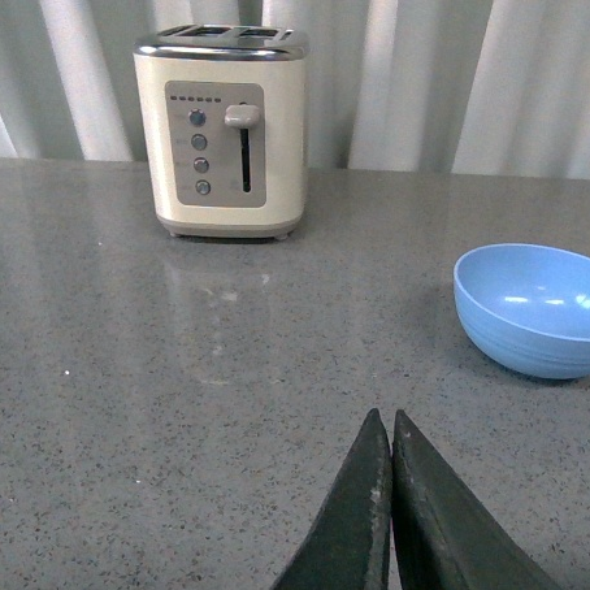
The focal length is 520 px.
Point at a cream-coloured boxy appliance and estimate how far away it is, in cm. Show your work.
Pixel: (220, 87)
Opposite edges: (145, 130), (305, 132)
Span in the image = √((305 - 145)² + (132 - 130)²) = 160 px
True span ≈ 14.5 cm
Distance = focal length × true span / span in the image = 520 × 14.5 / 160 = 47.1 cm
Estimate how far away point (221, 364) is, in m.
0.362
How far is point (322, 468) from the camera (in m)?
0.286
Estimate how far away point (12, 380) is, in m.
0.338
